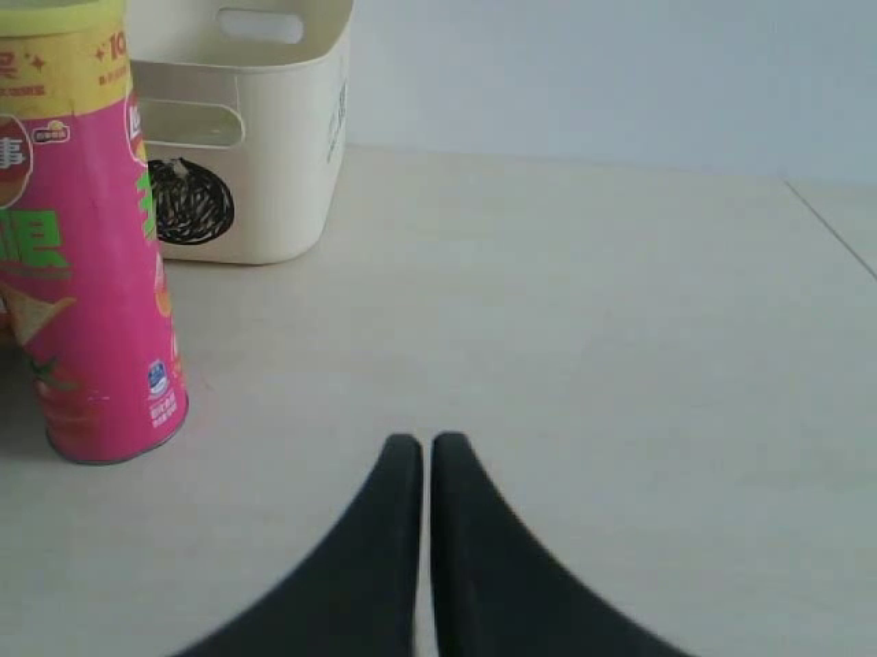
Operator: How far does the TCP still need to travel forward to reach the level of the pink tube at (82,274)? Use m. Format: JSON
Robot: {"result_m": 0.153}
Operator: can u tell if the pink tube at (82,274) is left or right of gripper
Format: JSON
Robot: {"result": "left"}
